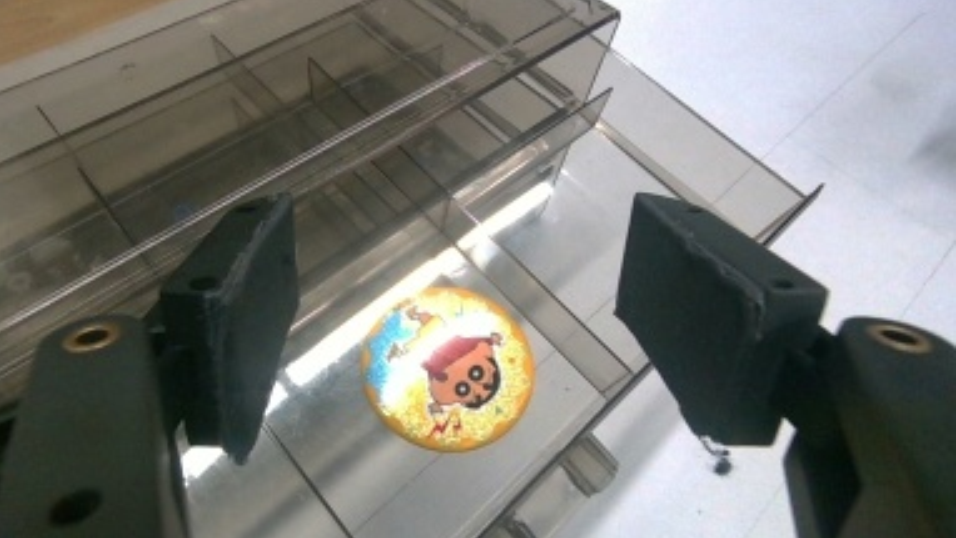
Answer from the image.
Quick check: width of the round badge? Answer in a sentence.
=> To fit around the round badge, the fingers should spread 4.2cm.
